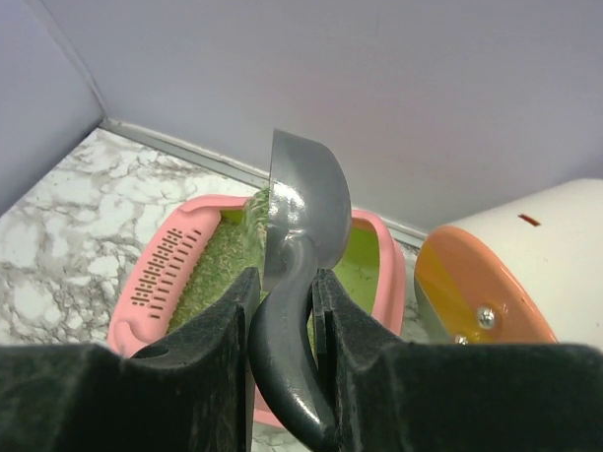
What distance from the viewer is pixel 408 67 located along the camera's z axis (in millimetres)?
424

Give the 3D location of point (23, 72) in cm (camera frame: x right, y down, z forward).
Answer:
(-50.5, -27.9, 70.2)

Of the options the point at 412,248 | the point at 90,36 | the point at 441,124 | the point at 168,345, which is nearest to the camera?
the point at 168,345

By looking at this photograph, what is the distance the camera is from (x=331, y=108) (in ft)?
1.743

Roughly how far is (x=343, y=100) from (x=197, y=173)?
35.3 cm

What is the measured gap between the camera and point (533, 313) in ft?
0.965

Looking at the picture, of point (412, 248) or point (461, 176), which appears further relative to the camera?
point (412, 248)

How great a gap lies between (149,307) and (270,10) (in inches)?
15.68

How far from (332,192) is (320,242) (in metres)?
0.024

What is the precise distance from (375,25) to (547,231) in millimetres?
266

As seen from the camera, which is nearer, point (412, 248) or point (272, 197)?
point (272, 197)

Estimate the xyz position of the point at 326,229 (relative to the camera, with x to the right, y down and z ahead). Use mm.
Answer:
(11, 2, 169)

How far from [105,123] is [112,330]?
550 mm

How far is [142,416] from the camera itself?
0.135 feet

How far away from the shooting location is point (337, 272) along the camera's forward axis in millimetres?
599

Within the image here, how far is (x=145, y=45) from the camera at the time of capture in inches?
24.64

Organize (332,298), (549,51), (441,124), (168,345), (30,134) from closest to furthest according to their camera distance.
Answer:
(168,345) < (332,298) < (549,51) < (441,124) < (30,134)

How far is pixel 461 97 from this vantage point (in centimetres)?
42.1

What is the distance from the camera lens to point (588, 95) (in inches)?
13.94

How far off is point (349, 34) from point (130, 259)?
0.488 m

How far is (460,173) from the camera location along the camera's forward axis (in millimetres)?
505

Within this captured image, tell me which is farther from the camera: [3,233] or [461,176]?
[3,233]

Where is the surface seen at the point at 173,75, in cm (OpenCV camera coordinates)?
(-21.4, -25.3, 65.1)
